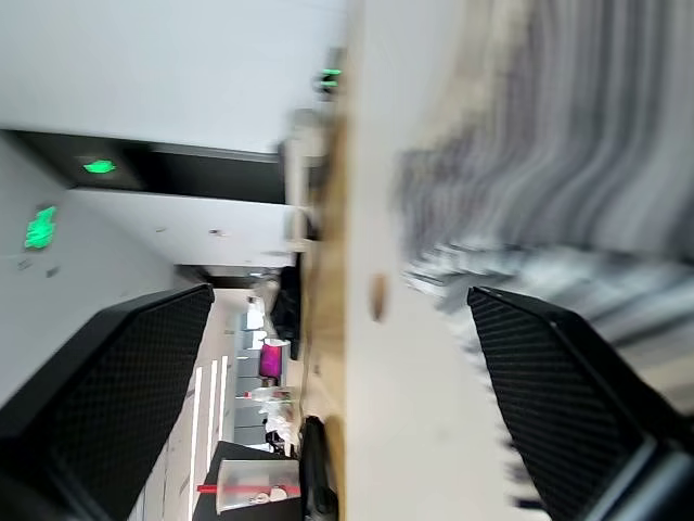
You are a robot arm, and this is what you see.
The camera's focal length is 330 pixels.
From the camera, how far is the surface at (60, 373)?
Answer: Roughly 0.051 meters.
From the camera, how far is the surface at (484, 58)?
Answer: Roughly 0.152 meters.
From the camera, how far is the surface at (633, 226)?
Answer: Roughly 0.085 meters.
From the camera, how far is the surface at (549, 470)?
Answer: Roughly 0.070 meters.
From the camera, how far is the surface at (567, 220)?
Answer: Roughly 0.104 meters.
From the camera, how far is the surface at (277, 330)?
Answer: Roughly 1.315 meters.
